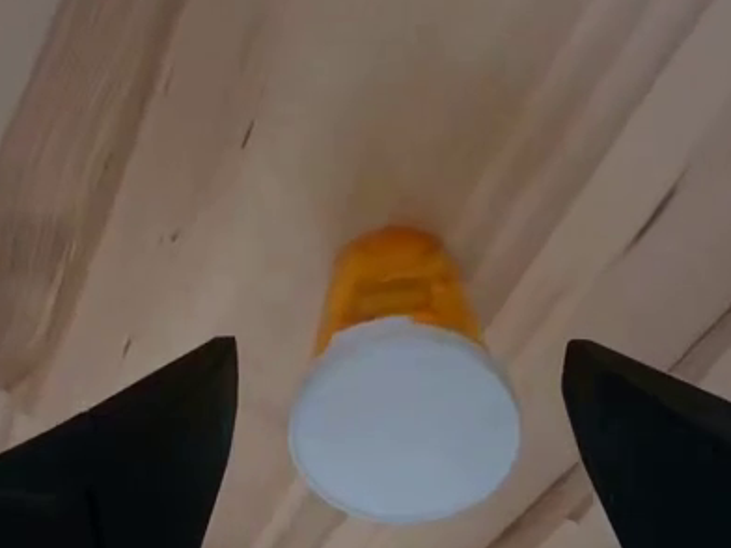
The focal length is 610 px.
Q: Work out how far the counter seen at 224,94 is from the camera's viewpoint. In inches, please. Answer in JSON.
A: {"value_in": 6.0}
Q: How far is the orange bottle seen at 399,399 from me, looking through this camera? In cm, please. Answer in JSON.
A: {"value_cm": 10.8}
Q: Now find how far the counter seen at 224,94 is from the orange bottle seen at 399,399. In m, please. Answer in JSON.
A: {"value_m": 0.092}
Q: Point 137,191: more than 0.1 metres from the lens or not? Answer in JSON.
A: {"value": true}
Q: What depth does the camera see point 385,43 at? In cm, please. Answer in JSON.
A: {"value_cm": 14.7}
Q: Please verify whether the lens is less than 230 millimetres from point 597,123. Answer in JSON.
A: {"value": true}
